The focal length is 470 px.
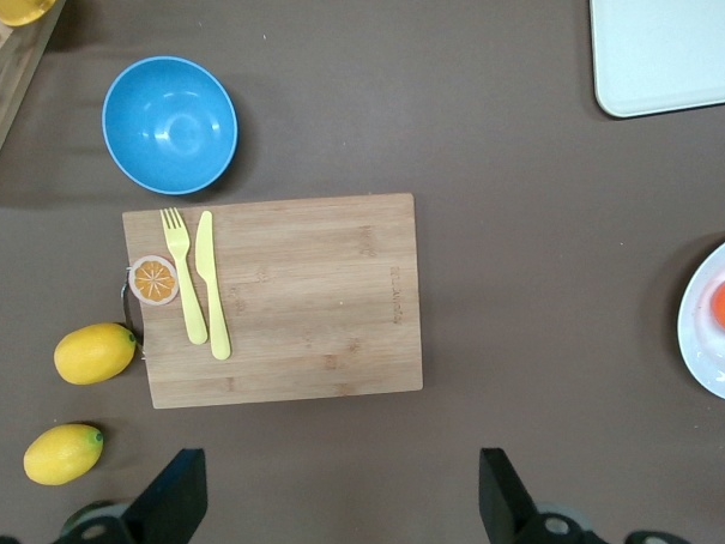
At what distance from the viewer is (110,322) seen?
556 mm

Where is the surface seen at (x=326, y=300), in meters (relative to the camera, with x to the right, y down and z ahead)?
(-0.042, 0.033, 0.543)

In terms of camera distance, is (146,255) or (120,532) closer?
(120,532)

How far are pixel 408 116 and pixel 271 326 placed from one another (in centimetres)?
28.8

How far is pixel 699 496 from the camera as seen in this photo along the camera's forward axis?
0.604 metres

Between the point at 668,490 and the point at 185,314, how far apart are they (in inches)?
26.17

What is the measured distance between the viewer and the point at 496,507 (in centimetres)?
12.4

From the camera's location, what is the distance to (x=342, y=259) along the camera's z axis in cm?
53.7

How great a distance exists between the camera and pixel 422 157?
53.4 centimetres

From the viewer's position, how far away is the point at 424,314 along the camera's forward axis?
56.1 centimetres

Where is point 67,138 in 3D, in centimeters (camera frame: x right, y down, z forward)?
(-32.9, -14.9, 52.6)

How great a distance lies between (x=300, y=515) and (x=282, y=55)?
563 millimetres

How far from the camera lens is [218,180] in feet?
1.755

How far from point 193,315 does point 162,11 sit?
0.334m

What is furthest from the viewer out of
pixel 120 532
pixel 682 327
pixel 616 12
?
pixel 682 327

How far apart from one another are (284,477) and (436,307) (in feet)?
0.960

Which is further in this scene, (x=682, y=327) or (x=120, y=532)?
(x=682, y=327)

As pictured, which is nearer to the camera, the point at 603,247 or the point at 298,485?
the point at 603,247

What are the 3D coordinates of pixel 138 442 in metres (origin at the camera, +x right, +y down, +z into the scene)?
(-0.281, 0.214, 0.580)

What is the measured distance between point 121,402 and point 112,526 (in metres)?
0.533

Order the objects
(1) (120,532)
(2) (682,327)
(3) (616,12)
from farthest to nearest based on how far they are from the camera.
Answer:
1. (2) (682,327)
2. (3) (616,12)
3. (1) (120,532)

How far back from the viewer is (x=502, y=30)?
0.516m

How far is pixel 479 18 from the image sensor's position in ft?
1.687
